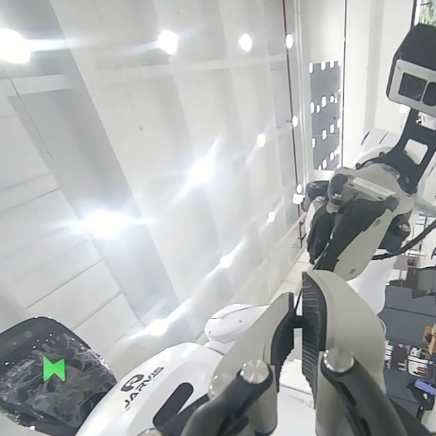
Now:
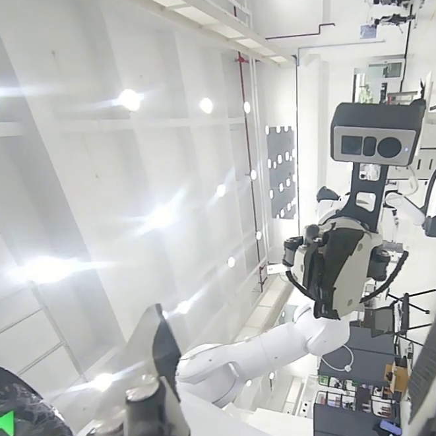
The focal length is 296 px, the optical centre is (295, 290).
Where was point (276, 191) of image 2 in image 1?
[318, 139]
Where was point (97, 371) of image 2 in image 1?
[152, 317]
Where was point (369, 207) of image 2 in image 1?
[417, 159]
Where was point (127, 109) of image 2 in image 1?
[166, 52]
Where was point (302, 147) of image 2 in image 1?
[349, 85]
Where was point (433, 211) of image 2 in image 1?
out of view
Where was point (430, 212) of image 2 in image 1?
out of view
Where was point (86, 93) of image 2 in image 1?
[125, 37]
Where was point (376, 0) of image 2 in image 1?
out of view
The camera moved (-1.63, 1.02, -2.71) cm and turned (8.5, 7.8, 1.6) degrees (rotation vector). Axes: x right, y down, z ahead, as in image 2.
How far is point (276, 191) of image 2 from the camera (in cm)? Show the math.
Same point in image 1: (318, 139)
Lens distortion: small
Corrected for the turn = (318, 139) rotated by (-8.5, -7.8, -1.6) degrees = (274, 191)
Shift in x = 274 - 276 = -2 px, too small to triangulate
Depth by eye ≈ 761.2 cm
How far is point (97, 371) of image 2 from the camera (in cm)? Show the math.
Same point in image 1: (152, 317)
Lens distortion: small
Corrected for the turn = (152, 317) rotated by (-8.5, -7.8, -1.6) degrees = (95, 372)
Shift in x = 95 - 97 = -2 px, too small to triangulate
Depth by eye ≈ 416.7 cm
